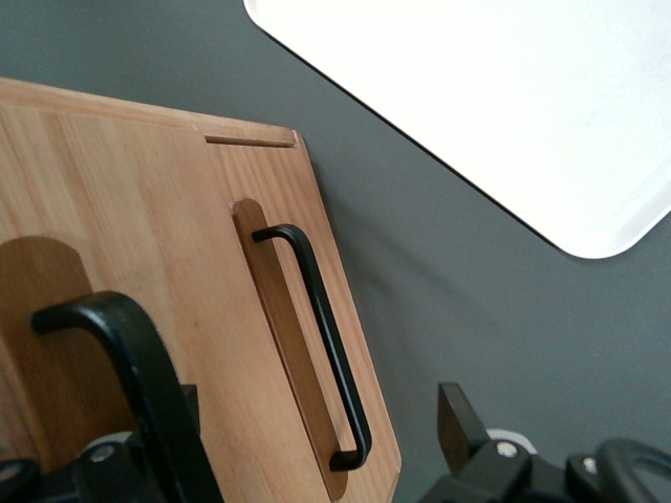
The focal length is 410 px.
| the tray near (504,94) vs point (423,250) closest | The tray near (504,94) |
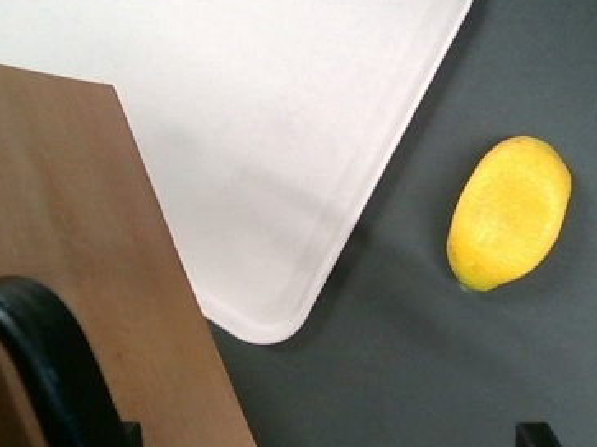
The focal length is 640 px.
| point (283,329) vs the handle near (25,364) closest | The handle near (25,364) |
